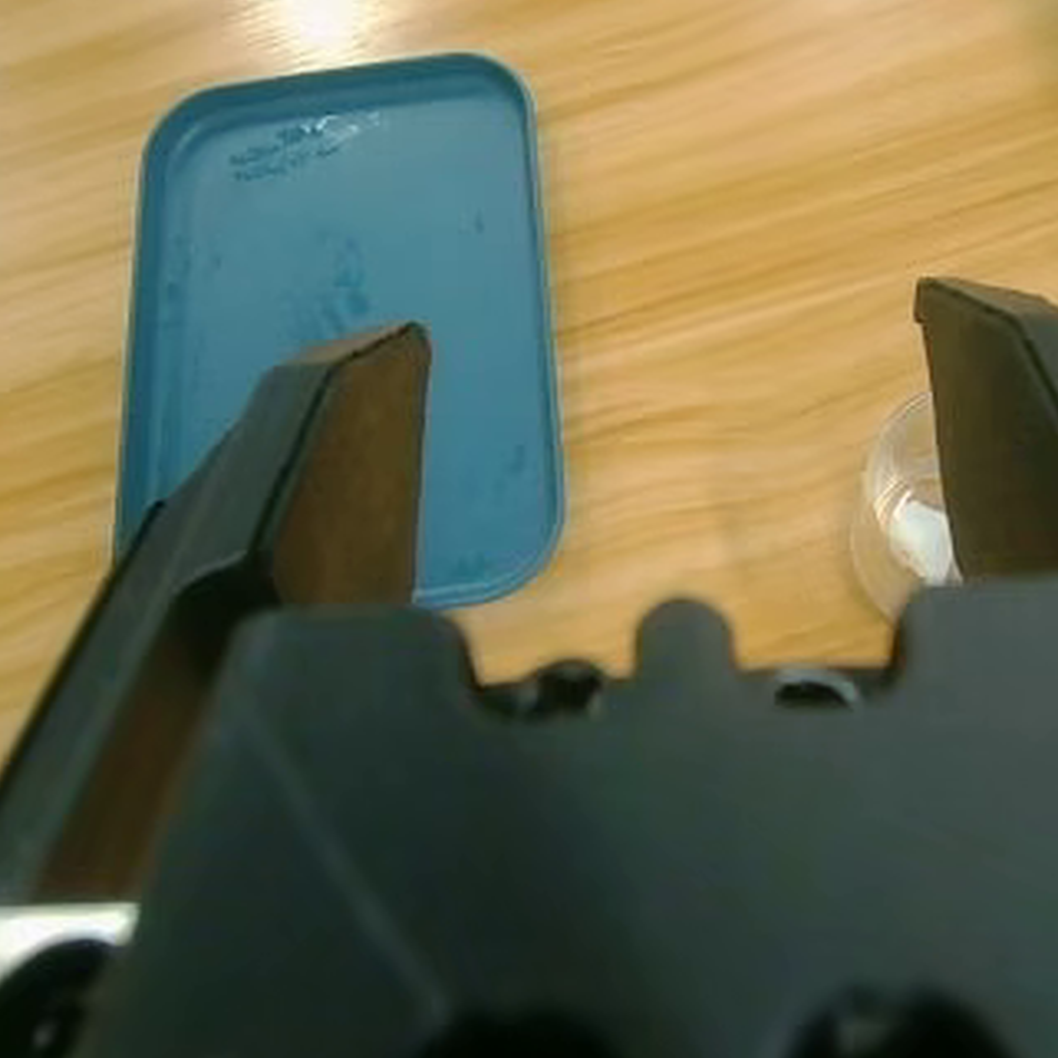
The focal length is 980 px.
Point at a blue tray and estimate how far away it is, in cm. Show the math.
Pixel: (331, 205)
Endpoints: (133, 329), (548, 329)
Apparent size = 548 − 133 = 415 px
Real size ≈ 17.0 cm
Distance = focal length × real size ÷ apparent size = 980 × 17.0 ÷ 415 = 40.1 cm
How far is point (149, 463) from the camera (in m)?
0.383
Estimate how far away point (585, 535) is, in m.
0.364
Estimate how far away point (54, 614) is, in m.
0.371
